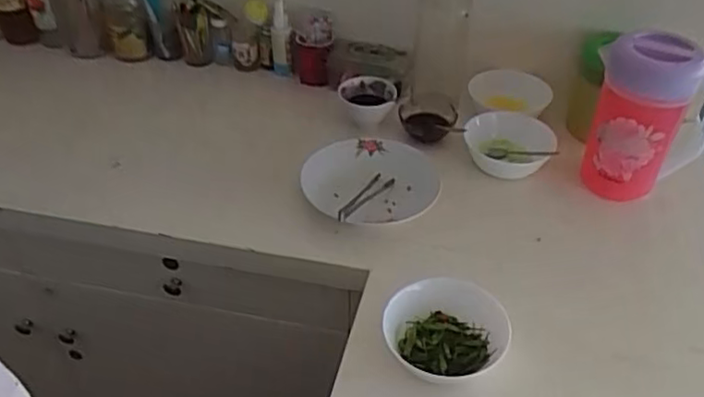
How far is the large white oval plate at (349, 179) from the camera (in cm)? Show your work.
Edge pixels: (299, 182), (440, 182)
Physical size ~ 20.6 cm
Size in the image = 440 - 299 = 141 px
Focal length ~ 650 px
Depth = focal length * physical size / size in the image = 650 * 20.6 / 141 = 95.0 cm
